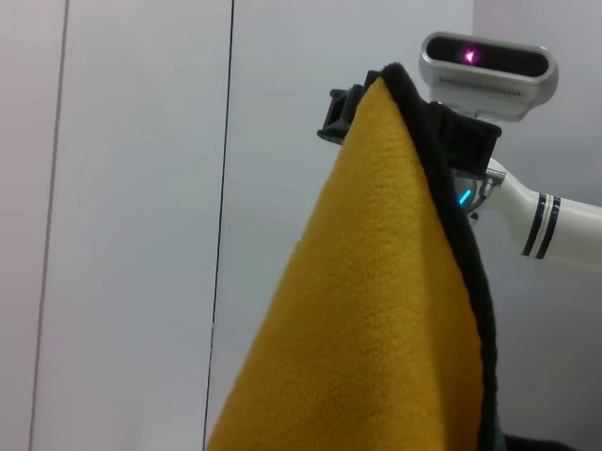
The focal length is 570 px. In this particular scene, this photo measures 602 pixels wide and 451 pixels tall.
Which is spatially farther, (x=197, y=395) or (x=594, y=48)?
(x=594, y=48)

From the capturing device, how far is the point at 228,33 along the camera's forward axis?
0.89 meters

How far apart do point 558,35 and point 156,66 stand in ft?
3.33

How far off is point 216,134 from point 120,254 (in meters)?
0.29

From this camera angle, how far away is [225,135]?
0.89m

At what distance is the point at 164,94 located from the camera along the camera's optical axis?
0.73 meters

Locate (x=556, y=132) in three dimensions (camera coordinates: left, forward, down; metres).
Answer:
(-0.594, 1.315, -0.218)

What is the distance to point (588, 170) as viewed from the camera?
1.30 meters

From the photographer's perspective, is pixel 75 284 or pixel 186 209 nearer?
pixel 75 284

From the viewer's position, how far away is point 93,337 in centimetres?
60.8

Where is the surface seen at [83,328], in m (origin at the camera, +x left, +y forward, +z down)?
(0.217, 0.594, 0.103)

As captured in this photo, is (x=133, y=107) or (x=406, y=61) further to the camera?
(x=406, y=61)

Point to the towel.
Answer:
(376, 310)

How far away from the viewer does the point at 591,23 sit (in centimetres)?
131.9

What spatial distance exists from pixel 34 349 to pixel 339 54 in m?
0.61

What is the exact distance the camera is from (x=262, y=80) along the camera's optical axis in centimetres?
89.6

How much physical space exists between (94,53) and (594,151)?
112.9 cm

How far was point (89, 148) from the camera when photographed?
1.960ft
